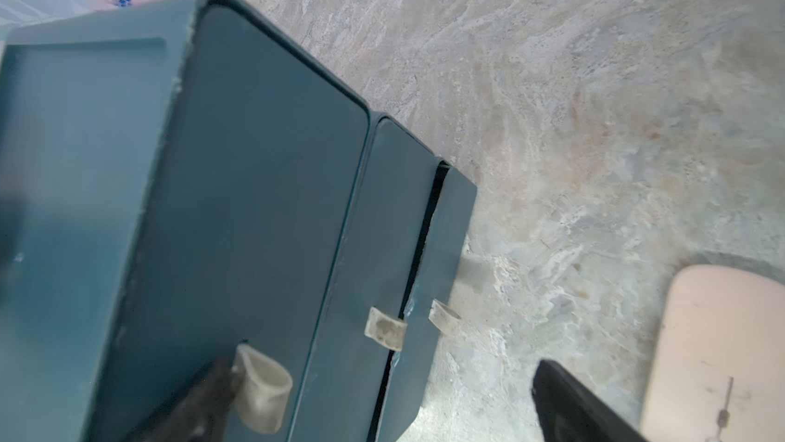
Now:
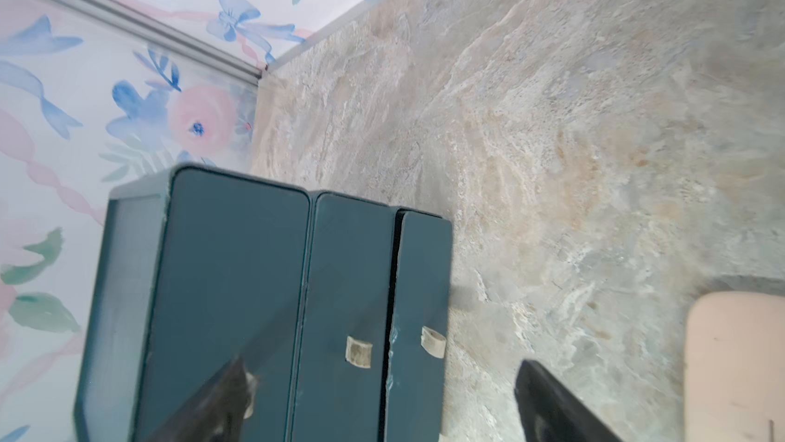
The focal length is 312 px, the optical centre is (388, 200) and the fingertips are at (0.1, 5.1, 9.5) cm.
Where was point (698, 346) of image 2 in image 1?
[678, 310]
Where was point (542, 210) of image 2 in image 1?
[544, 169]
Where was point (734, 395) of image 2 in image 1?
[704, 354]
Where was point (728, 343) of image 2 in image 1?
[707, 310]
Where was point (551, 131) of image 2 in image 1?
[568, 88]
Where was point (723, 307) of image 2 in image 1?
[706, 278]
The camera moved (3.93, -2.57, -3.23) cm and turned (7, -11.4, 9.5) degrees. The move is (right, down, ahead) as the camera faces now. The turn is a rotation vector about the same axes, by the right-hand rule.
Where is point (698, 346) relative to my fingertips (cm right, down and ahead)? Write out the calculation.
Match in image 1: (678, 310)
Lens distortion: small
Corrected for the turn = (678, 310) rotated by (-7, 11.4, -9.5) degrees = (869, 319)
Shift in x = 869 - 698 = 171 px
Pixels from centre = 869 - 388 = 481 px
Depth = (focal length × move right - pixels from centre × move ahead) / shift = (312 × 3.93 - 481 × (-3.23)) / 171 = (1226.16 - (-1553.63)) / 171 = 2779.79 / 171 = 16.3 cm
Right of the camera ≈ 16.3 cm
Down from the camera ≈ 7.1 cm
From the fingertips = (right, down, depth) - fingertips = (16.3, 7.1, 16.3) - (0.1, 5.1, 9.5) = (16.2, 2.0, 6.8) cm
Between the fingers? no
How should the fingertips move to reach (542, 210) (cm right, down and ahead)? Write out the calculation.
Match in image 1: (544, 169)
Lens distortion: small
Corrected for the turn = (544, 169) rotated by (-7, 11.4, -9.5) degrees = (624, 172)
Shift in x = 624 - 542 = 82 px
Pixels from centre = 624 - 388 = 236 px
Depth = (focal length × move right - pixels from centre × move ahead) / shift = (312 × 3.93 - 236 × (-3.23)) / 82 = (1226.16 - (-762.28)) / 82 = 1988.44 / 82 = 24.2 cm
Right of the camera = (x - centre x) × depth / focal length = (542 - 388) × 24.2 / 312 = 11.9 cm
Down from the camera = (y - centre y) × depth / focal length = (210 - 200) × 24.2 / 312 = 0.8 cm
From the fingertips = (right, down, depth) - fingertips = (11.9, 0.8, 24.2) - (0.1, 5.1, 9.5) = (11.8, -4.3, 14.7) cm
Between the fingers? no
